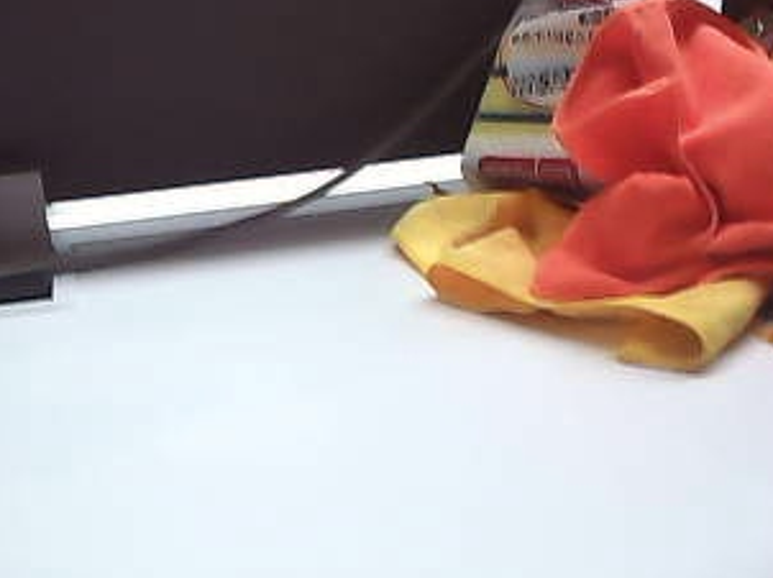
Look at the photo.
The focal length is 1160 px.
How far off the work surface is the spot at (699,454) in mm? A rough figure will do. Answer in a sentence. Its height is 0 millimeters.
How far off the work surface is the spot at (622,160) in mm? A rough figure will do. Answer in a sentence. It's 69 millimeters up.
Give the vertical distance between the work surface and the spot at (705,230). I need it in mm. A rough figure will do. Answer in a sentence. Its height is 37 millimeters.
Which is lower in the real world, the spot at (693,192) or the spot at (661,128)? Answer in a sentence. It's the spot at (693,192).
